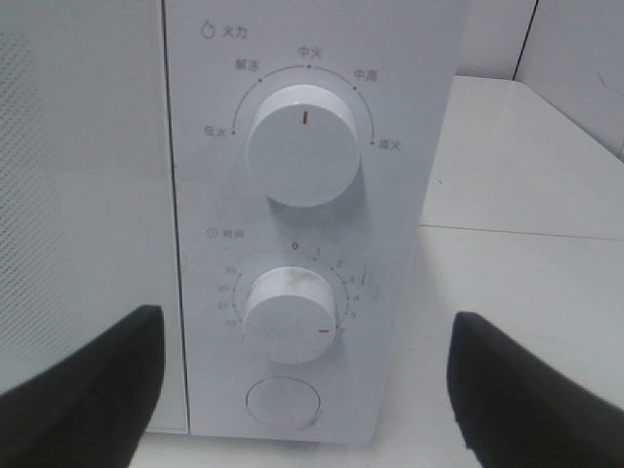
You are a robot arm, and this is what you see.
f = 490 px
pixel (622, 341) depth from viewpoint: 36 centimetres
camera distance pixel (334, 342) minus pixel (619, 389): -10 centimetres
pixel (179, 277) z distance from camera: 20 centimetres
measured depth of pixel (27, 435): 6 centimetres
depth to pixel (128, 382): 9 centimetres
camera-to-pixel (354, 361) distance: 22 centimetres
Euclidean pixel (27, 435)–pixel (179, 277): 14 centimetres
